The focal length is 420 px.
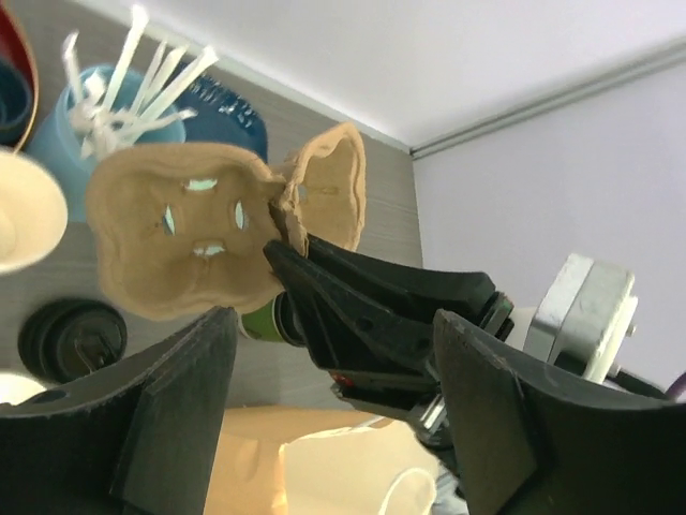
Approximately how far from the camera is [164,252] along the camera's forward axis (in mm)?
252

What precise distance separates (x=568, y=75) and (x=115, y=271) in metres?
0.90

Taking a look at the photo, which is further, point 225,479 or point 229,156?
point 225,479

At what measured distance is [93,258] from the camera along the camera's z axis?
47.3cm

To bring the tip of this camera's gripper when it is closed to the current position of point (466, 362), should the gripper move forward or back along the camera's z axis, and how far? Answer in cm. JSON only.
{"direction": "back", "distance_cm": 4.0}

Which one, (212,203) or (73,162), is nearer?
(212,203)

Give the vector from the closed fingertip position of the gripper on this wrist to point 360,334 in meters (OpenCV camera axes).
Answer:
(0.011, 0.017, 0.048)

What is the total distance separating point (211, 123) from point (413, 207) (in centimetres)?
55.4

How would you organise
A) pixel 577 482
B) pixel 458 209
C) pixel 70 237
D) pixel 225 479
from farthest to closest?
pixel 458 209 > pixel 70 237 > pixel 225 479 > pixel 577 482

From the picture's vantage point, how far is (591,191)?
825mm

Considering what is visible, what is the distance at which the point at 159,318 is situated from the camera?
0.24 metres

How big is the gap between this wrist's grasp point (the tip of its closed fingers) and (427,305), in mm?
71

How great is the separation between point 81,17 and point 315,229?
45.0 cm

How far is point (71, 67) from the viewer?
0.30 meters

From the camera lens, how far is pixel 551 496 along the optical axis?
71mm

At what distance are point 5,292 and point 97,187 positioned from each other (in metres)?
0.30

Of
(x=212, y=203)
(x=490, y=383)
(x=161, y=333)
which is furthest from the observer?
(x=161, y=333)

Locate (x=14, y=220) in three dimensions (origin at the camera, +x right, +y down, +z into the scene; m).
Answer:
(-0.262, -0.031, 0.331)

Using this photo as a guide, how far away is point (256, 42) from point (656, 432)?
731mm

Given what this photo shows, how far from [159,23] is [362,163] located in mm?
479

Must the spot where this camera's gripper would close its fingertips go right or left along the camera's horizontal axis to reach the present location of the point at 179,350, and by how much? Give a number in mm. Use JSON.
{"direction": "left", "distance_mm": 35}

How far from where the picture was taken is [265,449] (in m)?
0.31

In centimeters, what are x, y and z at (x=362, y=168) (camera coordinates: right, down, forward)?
(1.3, -6.5, 30.3)

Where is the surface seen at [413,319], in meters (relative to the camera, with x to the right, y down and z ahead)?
(0.035, 0.030, 0.212)

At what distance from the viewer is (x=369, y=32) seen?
0.66 meters

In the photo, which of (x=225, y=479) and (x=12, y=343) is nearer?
(x=225, y=479)

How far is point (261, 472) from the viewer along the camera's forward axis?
310 mm
